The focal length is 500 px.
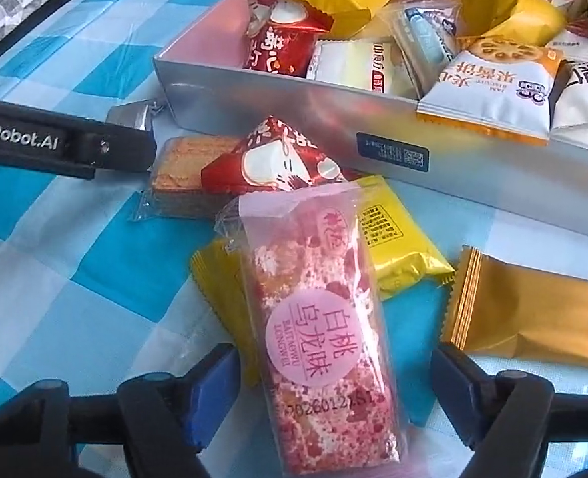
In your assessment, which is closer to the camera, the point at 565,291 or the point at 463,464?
the point at 463,464

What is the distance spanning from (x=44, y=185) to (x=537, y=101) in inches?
9.82

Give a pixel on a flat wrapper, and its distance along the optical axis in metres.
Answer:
[577, 321], 0.155 metres

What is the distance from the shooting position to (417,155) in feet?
0.651

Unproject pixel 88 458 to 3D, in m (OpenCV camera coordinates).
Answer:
(-0.078, 0.081, 0.162)

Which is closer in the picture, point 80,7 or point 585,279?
point 585,279

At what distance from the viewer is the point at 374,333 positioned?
0.453 ft

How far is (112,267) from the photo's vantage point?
215mm

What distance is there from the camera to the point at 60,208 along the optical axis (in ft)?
0.794

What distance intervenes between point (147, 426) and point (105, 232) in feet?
0.556

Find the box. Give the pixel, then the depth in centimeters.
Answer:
[471, 159], 18.7 centimeters

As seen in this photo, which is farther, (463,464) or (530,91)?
(530,91)

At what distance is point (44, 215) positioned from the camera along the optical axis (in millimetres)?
240

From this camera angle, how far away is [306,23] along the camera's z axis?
234 millimetres

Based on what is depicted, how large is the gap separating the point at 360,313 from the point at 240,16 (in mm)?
218

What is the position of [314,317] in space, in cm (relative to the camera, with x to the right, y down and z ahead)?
(0.6, 2.2, 13.9)

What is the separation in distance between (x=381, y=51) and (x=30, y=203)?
0.210 metres

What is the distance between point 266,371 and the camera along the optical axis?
14.0 cm

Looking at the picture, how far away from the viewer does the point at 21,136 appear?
0.470 ft

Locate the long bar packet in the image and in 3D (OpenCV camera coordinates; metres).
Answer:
[321,339], at (0.008, 0.028, 0.138)
